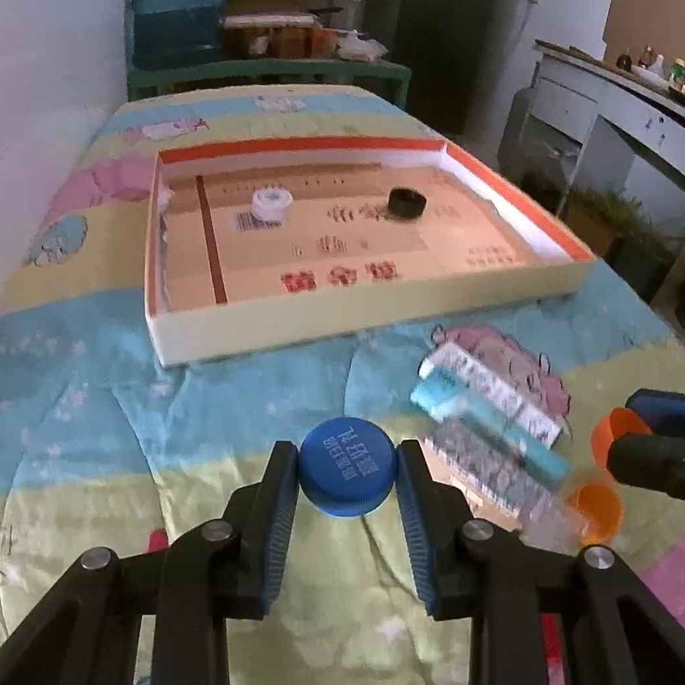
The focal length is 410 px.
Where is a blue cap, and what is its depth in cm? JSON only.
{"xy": [349, 467], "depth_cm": 11.4}
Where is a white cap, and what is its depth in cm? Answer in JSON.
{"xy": [272, 205], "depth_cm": 26.8}
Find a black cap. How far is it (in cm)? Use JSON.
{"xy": [407, 201], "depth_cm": 31.5}
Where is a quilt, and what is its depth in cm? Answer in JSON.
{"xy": [102, 428], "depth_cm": 15.8}
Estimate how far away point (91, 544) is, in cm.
12.2
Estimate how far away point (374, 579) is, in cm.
13.5
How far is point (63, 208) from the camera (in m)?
0.289
